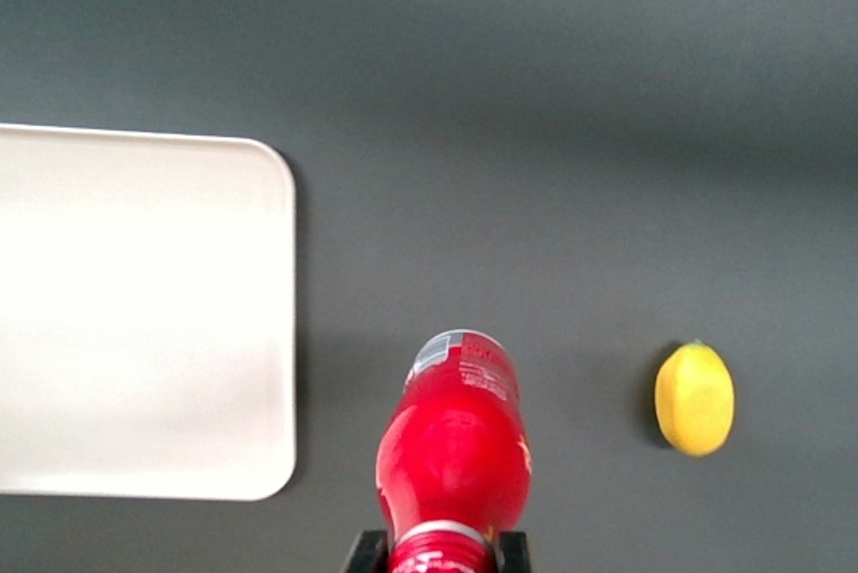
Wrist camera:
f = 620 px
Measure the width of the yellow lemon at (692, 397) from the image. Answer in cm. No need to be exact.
6 centimeters
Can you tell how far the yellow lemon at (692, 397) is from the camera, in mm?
454 millimeters
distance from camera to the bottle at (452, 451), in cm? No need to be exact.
17 centimeters
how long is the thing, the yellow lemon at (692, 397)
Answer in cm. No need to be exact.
9 centimeters
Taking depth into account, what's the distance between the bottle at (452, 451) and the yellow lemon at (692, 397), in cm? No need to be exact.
33 centimeters
